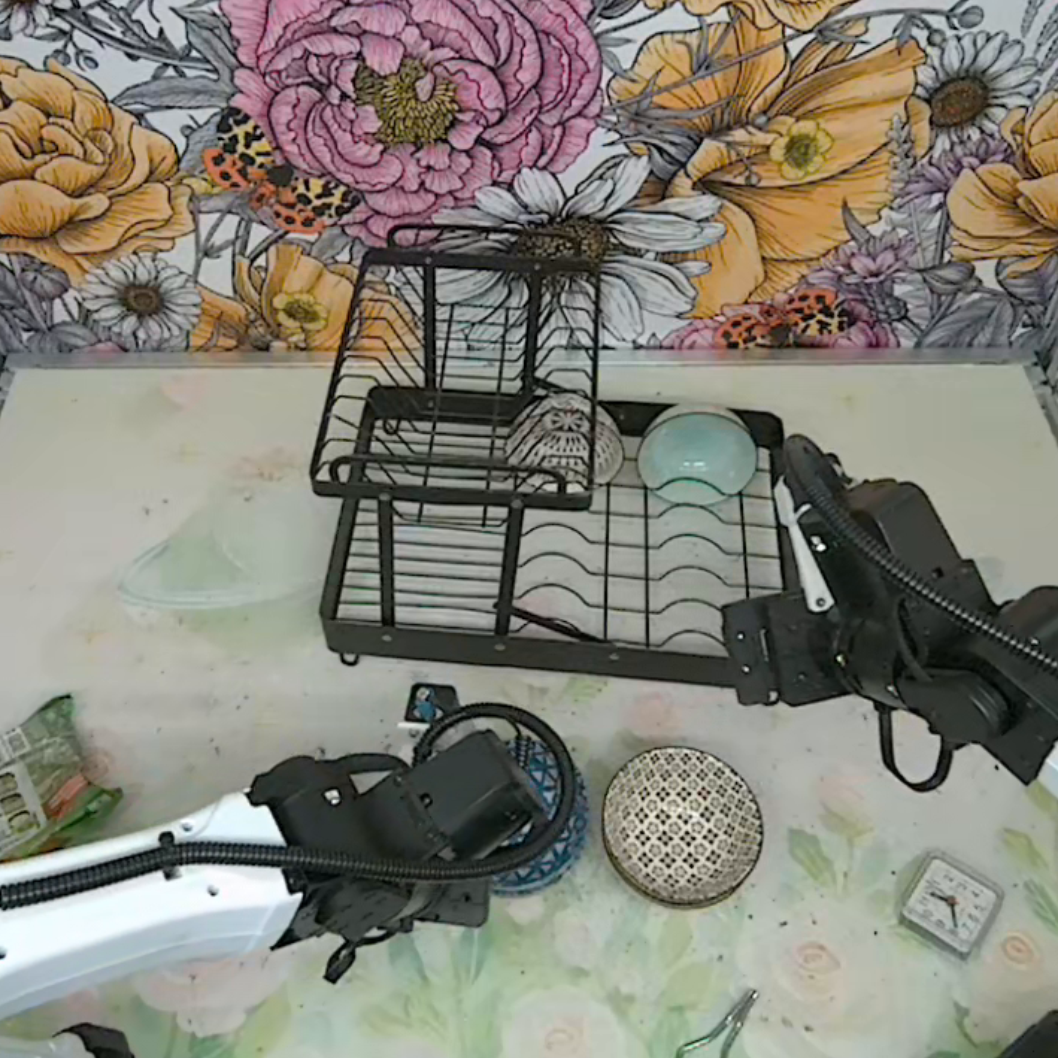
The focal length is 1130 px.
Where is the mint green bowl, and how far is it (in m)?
(673, 458), 1.095 m
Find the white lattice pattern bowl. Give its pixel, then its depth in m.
(587, 446), 0.833 m
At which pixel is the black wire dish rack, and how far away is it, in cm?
(473, 478), 87.0 cm
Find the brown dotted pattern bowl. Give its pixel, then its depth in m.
(684, 827), 0.876 m
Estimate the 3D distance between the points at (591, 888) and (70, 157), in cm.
81.4
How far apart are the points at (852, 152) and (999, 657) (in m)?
0.698
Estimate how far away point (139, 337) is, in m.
1.265
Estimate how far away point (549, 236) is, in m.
1.162
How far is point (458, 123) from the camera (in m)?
1.056
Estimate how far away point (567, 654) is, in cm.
92.8
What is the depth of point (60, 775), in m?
0.896
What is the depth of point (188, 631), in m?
1.029
